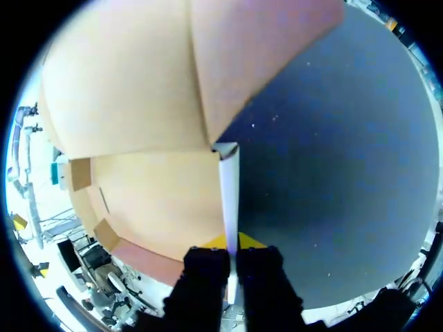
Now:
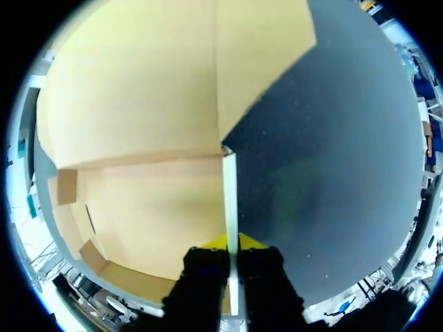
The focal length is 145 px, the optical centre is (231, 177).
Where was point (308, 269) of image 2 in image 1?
[312, 260]
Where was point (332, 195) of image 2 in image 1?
[339, 191]
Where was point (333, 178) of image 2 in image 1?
[341, 176]
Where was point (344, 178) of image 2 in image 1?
[350, 178]
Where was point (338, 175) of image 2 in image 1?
[345, 174]
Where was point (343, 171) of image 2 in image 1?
[350, 172]
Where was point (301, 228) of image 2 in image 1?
[310, 215]
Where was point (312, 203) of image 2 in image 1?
[321, 194]
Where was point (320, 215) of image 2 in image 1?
[327, 206]
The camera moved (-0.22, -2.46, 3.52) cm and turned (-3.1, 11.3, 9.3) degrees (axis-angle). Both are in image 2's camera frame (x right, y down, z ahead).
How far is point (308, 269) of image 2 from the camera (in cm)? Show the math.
Match in image 1: (312, 260)
Lens distortion: too large to triangulate
Depth by eye: about 12.0 cm
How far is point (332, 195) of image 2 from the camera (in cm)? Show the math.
Match in image 1: (339, 191)
Lens distortion: too large to triangulate
Depth by eye: about 10.4 cm
